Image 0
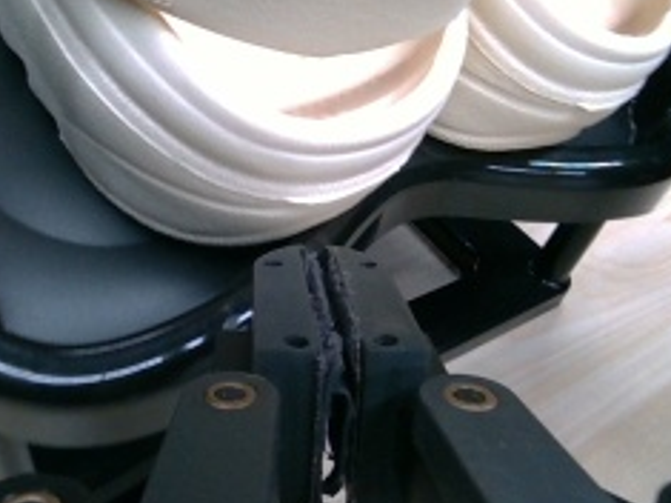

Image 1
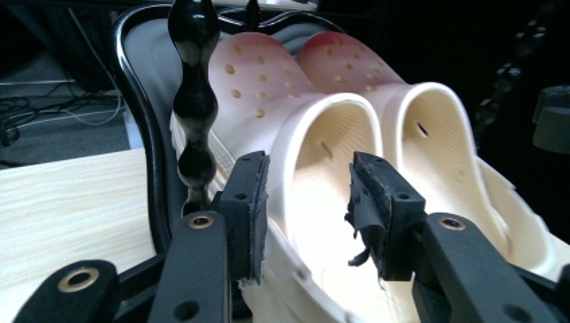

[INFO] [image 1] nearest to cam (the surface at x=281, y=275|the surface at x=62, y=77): The surface at x=281, y=275.
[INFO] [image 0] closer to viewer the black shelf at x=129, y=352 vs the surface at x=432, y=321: The black shelf at x=129, y=352.
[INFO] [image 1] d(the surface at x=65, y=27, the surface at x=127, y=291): 209 centimetres.
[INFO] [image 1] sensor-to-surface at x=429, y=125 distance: 24 centimetres.
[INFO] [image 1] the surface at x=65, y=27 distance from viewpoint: 160 centimetres.
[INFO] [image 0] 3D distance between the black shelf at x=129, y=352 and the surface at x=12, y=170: 5 centimetres.
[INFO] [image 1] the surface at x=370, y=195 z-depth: 9 centimetres.
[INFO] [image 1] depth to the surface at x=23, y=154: 140 centimetres.
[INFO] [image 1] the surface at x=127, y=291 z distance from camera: 6 centimetres.
